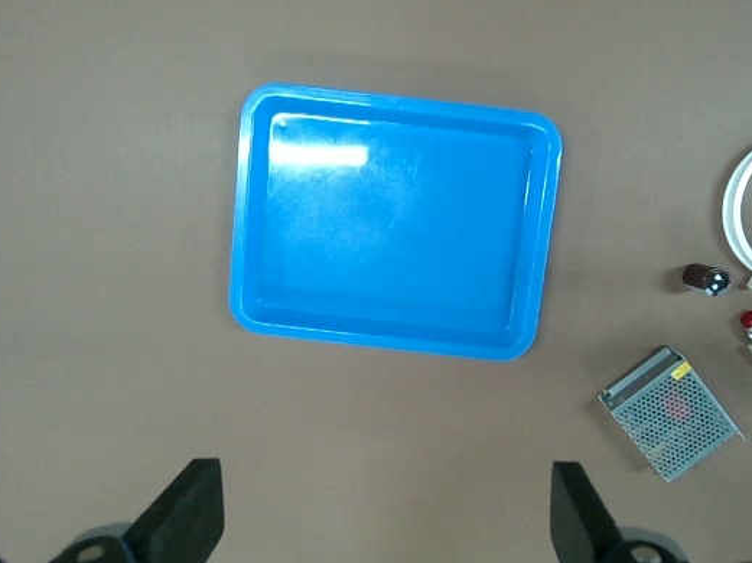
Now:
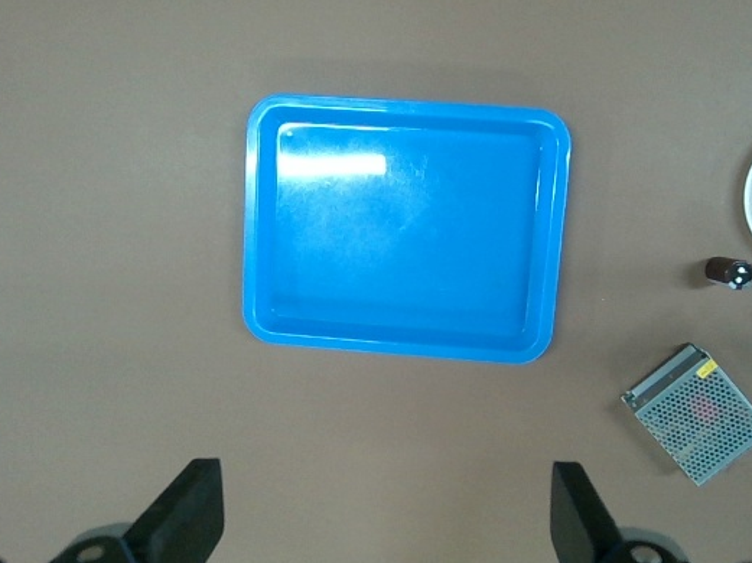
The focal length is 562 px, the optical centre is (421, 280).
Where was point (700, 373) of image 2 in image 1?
[675, 374]
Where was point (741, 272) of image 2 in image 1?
[717, 279]
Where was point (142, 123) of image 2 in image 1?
[131, 105]
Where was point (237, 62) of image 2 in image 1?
[232, 49]
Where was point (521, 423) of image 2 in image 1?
[501, 419]
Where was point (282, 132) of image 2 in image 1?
[275, 121]
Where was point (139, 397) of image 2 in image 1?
[118, 384]
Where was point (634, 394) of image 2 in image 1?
[611, 393]
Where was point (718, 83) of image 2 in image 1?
[703, 96]
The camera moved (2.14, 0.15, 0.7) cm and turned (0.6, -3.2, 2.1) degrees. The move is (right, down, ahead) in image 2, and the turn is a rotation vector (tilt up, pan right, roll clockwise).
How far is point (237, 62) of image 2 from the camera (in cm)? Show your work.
In image 1: (232, 49)
Lens distortion: small
With the camera's turn undone = (232, 49) rotated by (-0.6, 3.2, -2.1) degrees = (259, 66)
Shift in x = 259 - 237 = 22 px
Pixels from centre = 259 - 421 = -162 px
Depth = (focal length * move right - pixels from centre * move ahead) / shift = (562 * 2.14 - (-162) * 0.7) / 22 = (1202.68 - (-113.4)) / 22 = 1316.08 / 22 = 59.8 cm
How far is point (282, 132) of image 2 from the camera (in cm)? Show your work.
In image 1: (275, 121)
Lens distortion: small
With the camera's turn undone = (275, 121) rotated by (-0.6, 3.2, -2.1) degrees = (303, 134)
Shift in x = 303 - 282 = 21 px
Pixels from centre = 303 - 421 = -118 px
Depth = (focal length * move right - pixels from centre * move ahead) / shift = (562 * 2.14 - (-118) * 0.7) / 21 = (1202.68 - (-82.6)) / 21 = 1285.28 / 21 = 61.2 cm
